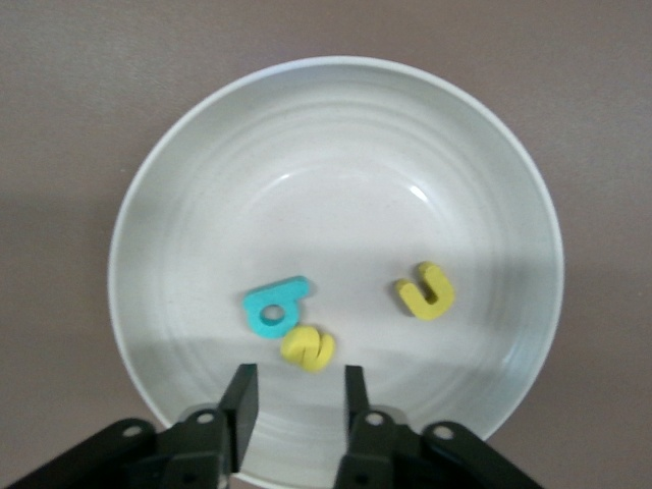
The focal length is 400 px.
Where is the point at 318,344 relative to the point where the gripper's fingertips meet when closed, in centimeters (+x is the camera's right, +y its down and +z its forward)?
(0.6, -1.2, 2.9)

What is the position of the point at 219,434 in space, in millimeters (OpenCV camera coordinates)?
(-31, 53, 111)

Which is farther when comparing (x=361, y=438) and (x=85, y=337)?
(x=85, y=337)

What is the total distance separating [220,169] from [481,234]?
12.5cm

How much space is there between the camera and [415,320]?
0.20 metres

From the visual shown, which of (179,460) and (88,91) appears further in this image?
(88,91)

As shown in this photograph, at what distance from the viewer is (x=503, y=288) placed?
0.19m

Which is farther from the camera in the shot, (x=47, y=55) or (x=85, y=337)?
(x=85, y=337)

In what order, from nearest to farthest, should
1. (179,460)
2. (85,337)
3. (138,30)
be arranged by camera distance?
(179,460), (138,30), (85,337)

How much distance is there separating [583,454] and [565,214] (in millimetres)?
137

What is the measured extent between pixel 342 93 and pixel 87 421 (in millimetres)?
208

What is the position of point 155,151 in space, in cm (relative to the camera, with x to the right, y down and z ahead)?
(-6.8, -3.8, 15.5)

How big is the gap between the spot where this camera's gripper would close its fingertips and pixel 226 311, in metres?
0.06

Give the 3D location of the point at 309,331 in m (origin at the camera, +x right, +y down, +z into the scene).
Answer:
(-0.009, 0.041, 0.191)

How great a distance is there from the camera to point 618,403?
0.21 m

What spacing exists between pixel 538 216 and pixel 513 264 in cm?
2.6

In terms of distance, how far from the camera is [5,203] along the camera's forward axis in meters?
0.18

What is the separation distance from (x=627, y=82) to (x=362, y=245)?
0.15m

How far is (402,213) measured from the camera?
187 mm

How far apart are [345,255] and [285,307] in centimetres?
3.8

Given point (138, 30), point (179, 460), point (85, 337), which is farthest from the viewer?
point (85, 337)

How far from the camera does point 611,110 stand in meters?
0.19

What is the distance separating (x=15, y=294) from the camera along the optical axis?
191 millimetres

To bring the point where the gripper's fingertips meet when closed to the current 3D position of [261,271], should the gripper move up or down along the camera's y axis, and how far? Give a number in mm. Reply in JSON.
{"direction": "up", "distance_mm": 48}

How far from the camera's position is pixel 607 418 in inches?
8.48

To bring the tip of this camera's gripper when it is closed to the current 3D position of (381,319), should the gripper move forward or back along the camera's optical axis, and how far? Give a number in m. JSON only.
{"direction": "forward", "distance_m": 0.033}

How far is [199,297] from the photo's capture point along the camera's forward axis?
0.623 feet
